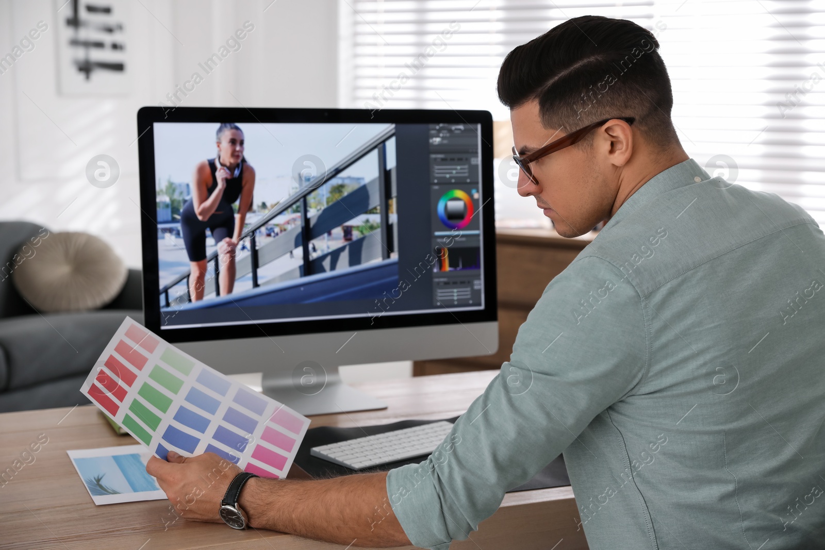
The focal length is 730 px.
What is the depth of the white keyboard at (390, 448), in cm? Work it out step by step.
Endpoints: (311, 454), (453, 426)
Actual span ≈ 24.6 cm
Span in pixels = √((453 - 311)² + (454 - 426)²) = 145 px
Depth = focal length × actual span / span in pixels = 730 × 24.6 / 145 = 123.8 cm
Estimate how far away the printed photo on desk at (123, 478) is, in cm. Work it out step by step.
Endpoints: (67, 451), (166, 498)
Actual span ≈ 17.0 cm
Span in pixels = √((166 - 67)² + (498 - 451)²) = 110 px
Depth = focal length × actual span / span in pixels = 730 × 17.0 / 110 = 112.8 cm
